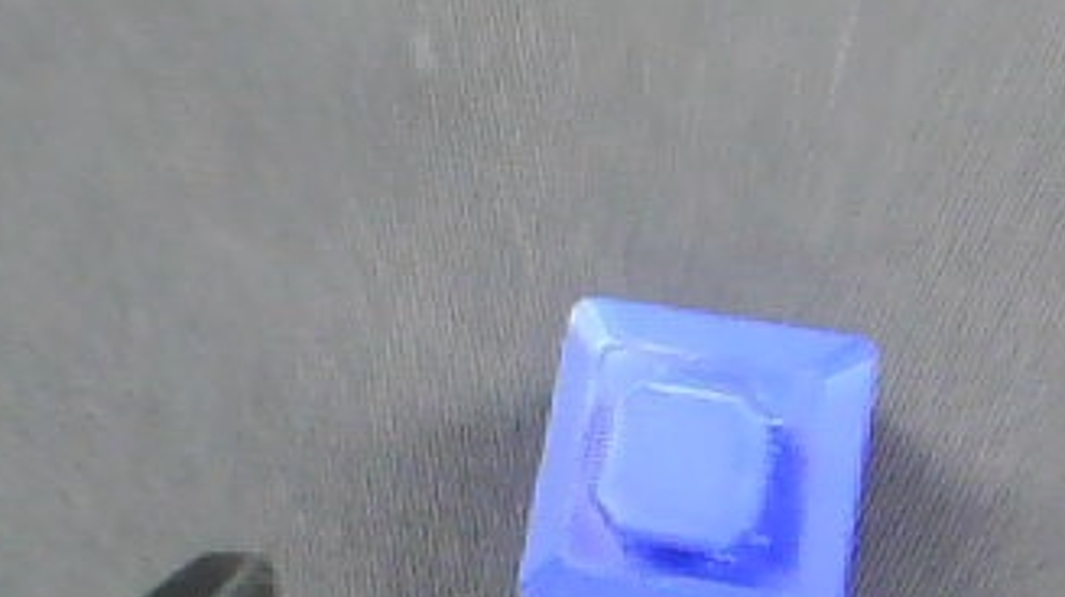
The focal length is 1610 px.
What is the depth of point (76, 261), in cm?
31.6
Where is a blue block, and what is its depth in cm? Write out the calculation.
Position in the image: (706, 449)
Edges: (547, 449), (858, 501)
Size in the image = sqrt((858 - 547)^2 + (501 - 449)^2) = 315 px
True size ≈ 4.5 cm
Distance from the camera = focal length * true size / size in the image = 1610 * 4.5 / 315 = 23.0 cm
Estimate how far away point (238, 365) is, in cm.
30.8
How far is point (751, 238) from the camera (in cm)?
30.5
